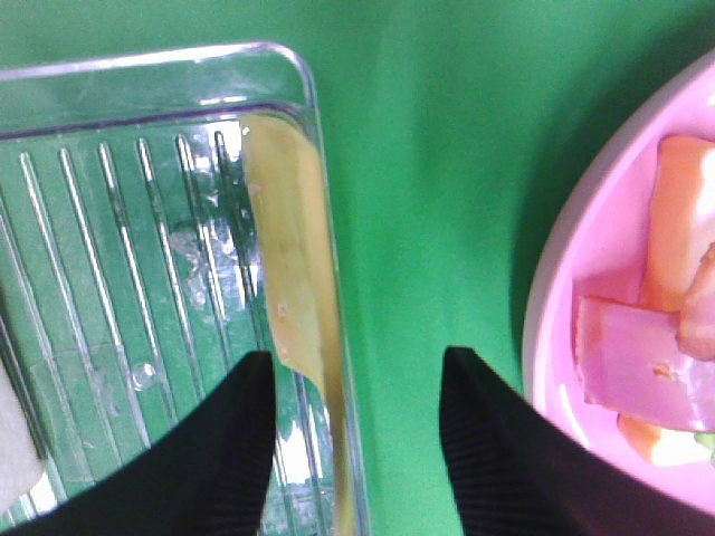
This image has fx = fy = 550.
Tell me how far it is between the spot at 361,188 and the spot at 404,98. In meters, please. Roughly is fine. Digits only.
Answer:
0.03
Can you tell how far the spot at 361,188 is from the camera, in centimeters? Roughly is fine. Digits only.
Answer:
17
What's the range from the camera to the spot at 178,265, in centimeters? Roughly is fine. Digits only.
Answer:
17
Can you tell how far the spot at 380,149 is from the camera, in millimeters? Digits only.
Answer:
170
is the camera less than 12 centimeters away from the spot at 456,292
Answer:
no
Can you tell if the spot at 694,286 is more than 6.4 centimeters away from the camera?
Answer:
yes
